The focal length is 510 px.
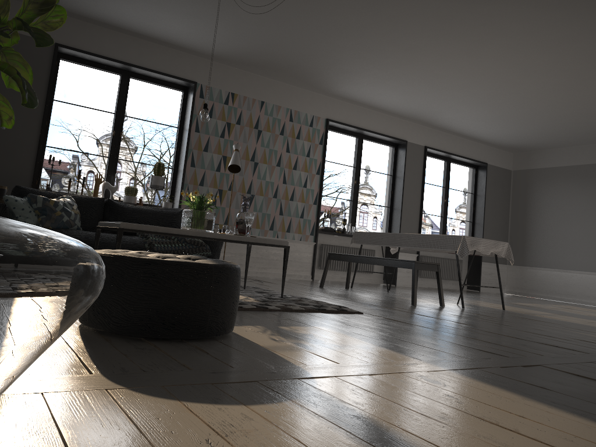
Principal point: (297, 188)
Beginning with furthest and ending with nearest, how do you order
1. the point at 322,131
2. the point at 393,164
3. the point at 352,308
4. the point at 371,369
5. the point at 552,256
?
1. the point at 552,256
2. the point at 393,164
3. the point at 322,131
4. the point at 352,308
5. the point at 371,369

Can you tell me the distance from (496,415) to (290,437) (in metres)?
0.72

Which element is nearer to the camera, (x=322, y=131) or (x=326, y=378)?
(x=326, y=378)

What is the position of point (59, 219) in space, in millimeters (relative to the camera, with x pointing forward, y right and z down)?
(4822, -2237, 289)

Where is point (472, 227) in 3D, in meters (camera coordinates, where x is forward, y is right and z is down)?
(10.60, 3.59, 0.81)

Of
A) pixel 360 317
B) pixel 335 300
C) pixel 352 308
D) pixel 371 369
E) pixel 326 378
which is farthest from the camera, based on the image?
pixel 335 300

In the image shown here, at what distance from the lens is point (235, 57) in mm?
7136

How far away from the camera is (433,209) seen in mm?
54270

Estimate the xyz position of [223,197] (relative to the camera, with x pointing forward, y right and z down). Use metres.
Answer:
(7.36, -1.07, 0.12)

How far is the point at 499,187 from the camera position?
10.8m

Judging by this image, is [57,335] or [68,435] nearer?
[57,335]

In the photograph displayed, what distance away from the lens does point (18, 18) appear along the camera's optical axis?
1.71m

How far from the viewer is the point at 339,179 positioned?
156 feet

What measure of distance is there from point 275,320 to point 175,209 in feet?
10.3

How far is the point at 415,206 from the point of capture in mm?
9469

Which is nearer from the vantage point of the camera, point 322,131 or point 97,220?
point 97,220

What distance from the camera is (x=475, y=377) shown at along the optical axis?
2064 mm

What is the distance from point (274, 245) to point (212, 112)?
3.51 metres

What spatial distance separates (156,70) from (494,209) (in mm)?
7381

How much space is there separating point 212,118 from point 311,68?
62.1 inches

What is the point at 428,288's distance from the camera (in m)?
9.21

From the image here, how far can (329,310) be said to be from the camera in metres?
3.85

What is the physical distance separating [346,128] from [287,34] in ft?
9.49
